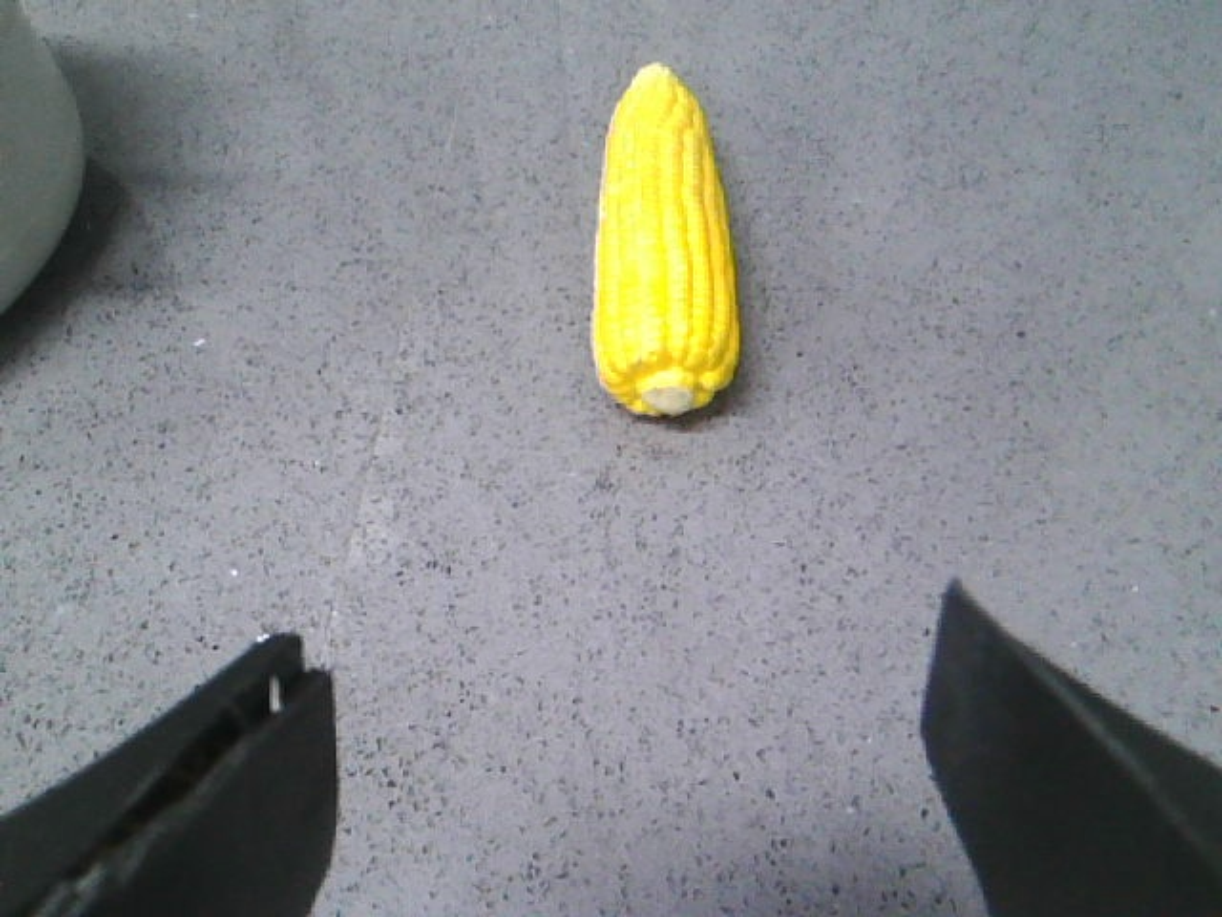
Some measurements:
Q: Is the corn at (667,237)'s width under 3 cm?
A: no
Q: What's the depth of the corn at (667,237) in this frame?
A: The distance from the camera to the corn at (667,237) is 32.9 cm.
